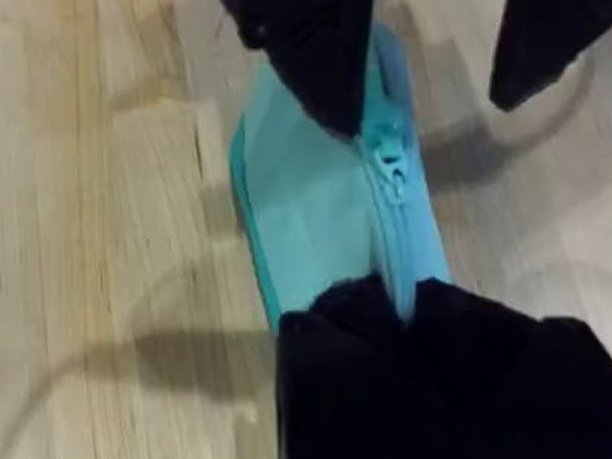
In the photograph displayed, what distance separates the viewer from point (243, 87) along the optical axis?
1.030 ft

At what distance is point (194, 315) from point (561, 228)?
19.8 centimetres

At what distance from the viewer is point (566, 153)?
310 millimetres

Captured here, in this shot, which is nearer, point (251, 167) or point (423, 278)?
point (423, 278)

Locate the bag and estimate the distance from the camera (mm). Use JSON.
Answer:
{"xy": [311, 200], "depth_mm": 211}

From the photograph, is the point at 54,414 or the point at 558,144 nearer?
the point at 54,414

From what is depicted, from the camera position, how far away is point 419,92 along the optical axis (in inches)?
12.49

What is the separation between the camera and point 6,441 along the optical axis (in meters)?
0.26

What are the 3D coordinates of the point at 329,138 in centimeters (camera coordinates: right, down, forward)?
(0.8, -3.4, 20.7)

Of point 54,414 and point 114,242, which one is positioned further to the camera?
point 114,242

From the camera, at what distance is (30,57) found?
31.5 cm

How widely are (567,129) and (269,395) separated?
21.7 centimetres

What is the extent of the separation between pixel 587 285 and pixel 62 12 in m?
0.33

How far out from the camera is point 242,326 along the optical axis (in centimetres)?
27.7

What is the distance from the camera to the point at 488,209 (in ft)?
0.98

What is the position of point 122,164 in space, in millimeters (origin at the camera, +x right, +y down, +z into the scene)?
(-102, -36, 299)

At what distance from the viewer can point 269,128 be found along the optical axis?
0.735ft

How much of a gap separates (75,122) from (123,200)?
0.184 feet
